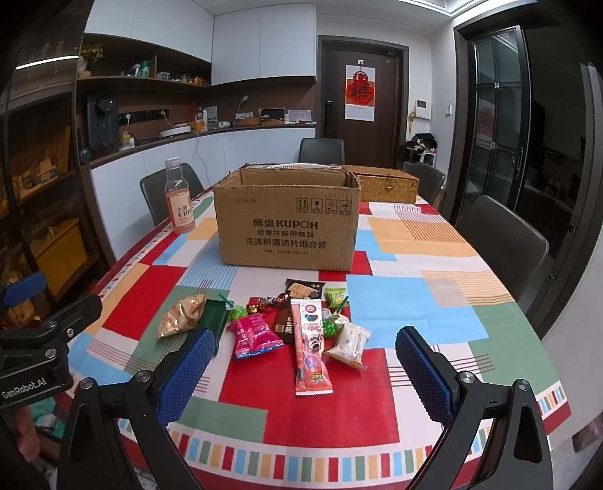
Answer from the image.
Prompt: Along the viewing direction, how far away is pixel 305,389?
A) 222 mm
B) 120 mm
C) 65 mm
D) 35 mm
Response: A

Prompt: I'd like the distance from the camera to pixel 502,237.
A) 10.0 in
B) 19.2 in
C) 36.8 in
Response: B

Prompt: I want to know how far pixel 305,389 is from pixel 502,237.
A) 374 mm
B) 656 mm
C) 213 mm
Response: B

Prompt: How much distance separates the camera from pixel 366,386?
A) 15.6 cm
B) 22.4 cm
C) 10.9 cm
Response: B

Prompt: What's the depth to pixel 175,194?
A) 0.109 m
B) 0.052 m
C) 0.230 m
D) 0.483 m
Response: D

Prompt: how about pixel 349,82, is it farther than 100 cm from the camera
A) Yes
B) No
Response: A

